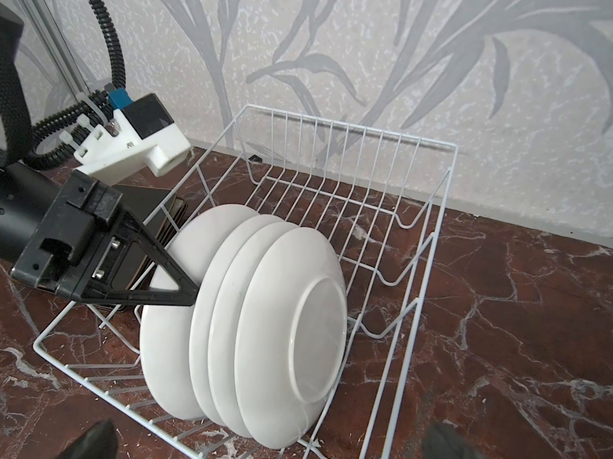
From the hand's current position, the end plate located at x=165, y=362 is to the left.
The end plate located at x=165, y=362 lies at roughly 247 millimetres from the camera.
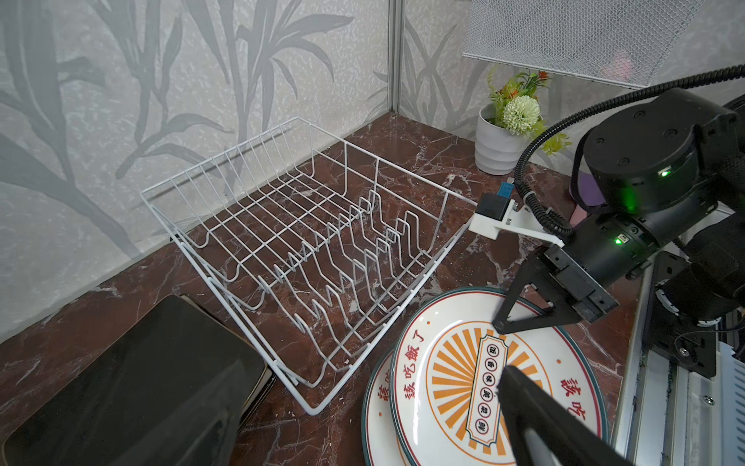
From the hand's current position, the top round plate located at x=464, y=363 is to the right.
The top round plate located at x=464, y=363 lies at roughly 295 millimetres from the camera.
